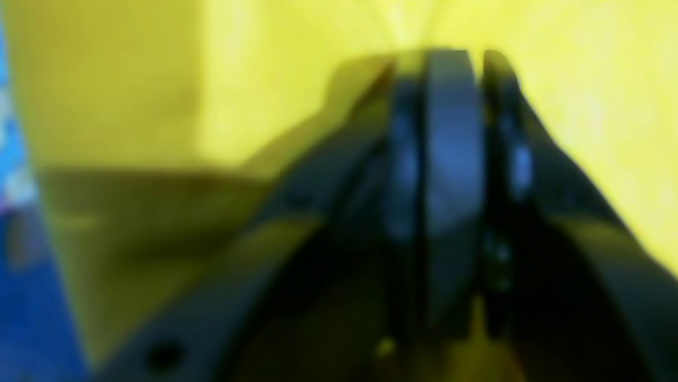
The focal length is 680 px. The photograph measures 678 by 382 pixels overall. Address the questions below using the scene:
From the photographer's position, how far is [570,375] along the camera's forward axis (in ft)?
0.27

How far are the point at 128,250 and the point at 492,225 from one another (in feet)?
0.17

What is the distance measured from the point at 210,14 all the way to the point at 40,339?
0.05 meters

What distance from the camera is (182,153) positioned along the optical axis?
0.11 m

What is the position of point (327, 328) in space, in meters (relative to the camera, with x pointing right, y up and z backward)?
(-0.001, -0.017, -0.089)

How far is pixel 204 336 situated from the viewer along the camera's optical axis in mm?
70

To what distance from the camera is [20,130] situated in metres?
0.11

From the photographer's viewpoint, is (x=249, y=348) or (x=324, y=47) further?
(x=324, y=47)

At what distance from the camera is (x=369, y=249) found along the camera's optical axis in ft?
0.31

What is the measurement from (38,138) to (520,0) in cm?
7.9

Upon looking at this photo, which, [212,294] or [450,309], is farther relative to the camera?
[450,309]

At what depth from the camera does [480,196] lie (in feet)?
0.30

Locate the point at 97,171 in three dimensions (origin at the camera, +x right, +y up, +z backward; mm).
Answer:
(-34, 3, -105)

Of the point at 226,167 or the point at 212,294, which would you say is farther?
the point at 226,167

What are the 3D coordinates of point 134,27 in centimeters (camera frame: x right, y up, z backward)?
(-2.9, 2.4, -10.4)

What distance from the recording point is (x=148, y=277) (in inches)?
4.19

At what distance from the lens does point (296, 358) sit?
81 mm

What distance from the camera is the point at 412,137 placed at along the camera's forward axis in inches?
3.86

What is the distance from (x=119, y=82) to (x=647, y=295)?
7.8 centimetres
